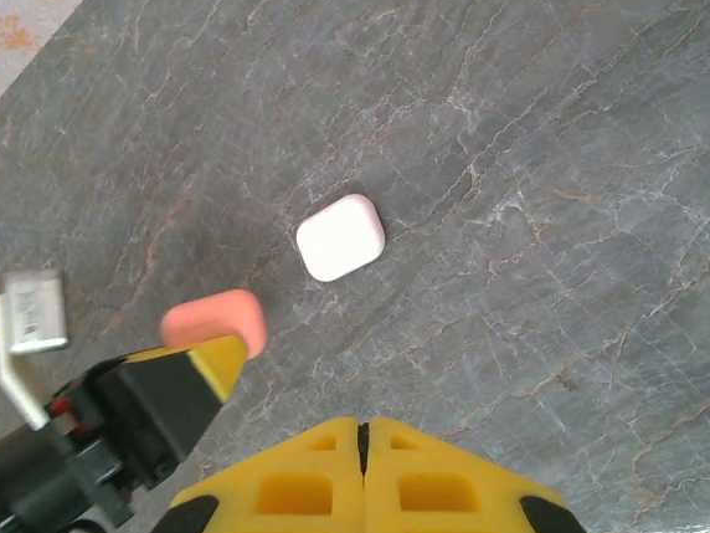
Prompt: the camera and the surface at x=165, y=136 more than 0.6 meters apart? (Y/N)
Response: N

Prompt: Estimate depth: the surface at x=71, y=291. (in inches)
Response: Somewhere near 19.5 inches.

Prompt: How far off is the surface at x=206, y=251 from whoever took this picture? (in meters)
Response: Maybe 0.395 meters.

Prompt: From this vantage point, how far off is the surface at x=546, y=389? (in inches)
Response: Roughly 10.3 inches.

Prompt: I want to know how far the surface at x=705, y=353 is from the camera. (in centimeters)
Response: 22.5 centimeters, roughly.

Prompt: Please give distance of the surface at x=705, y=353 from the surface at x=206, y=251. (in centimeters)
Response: About 33.8 centimeters.

